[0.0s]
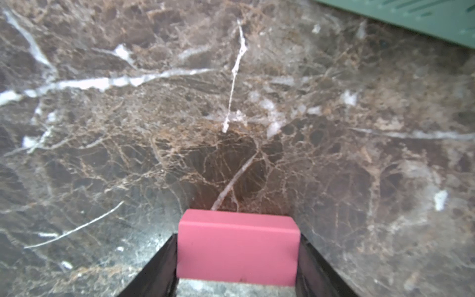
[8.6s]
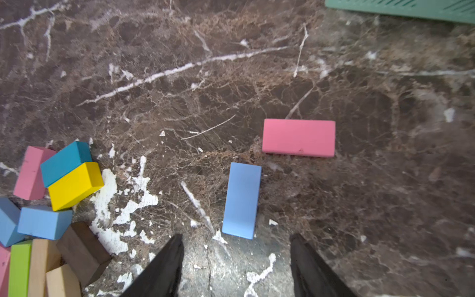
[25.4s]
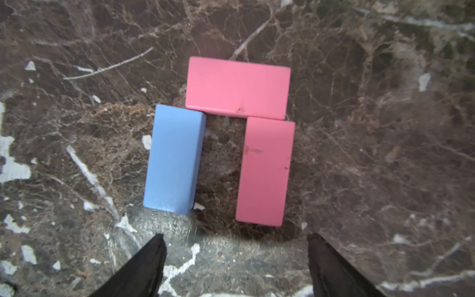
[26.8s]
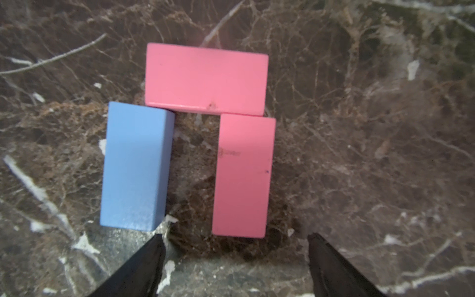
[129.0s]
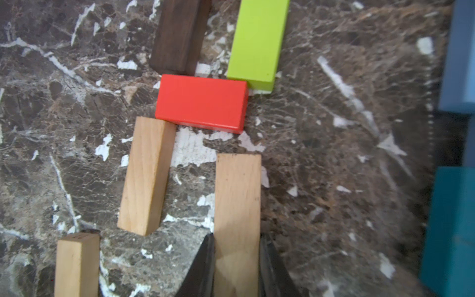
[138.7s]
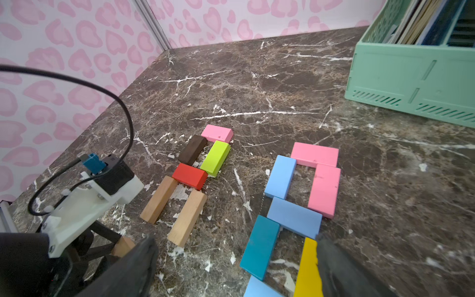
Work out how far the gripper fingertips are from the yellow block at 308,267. roughly 12.9 cm
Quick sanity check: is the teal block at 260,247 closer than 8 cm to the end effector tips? nope
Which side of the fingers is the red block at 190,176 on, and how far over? left: 8.2 cm
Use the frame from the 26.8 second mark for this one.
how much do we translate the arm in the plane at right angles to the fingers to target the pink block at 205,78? left: 1.6 cm, then up: 8.0 cm
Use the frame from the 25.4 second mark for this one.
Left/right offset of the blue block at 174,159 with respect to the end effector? left: 3.8 cm
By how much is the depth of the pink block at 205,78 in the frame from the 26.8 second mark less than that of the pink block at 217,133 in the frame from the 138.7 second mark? 24.5 cm
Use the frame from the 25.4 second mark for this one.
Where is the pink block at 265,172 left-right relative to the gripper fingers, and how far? right: 1.7 cm
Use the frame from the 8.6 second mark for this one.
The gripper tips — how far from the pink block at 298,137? roughly 9.6 cm
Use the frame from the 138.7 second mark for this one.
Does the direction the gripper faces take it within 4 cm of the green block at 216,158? nope
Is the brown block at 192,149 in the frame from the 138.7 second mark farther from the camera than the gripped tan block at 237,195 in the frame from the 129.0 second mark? yep
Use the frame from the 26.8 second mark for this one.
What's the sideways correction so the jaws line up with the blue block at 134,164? left: 5.2 cm
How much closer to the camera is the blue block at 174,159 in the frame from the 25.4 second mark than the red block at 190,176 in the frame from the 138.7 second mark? 19.0 cm
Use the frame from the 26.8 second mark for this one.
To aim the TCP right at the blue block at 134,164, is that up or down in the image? up
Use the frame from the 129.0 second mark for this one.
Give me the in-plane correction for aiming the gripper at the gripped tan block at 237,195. right: 0.1 cm, then up: 2.7 cm
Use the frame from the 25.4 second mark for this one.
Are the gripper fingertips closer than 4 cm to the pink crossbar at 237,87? nope
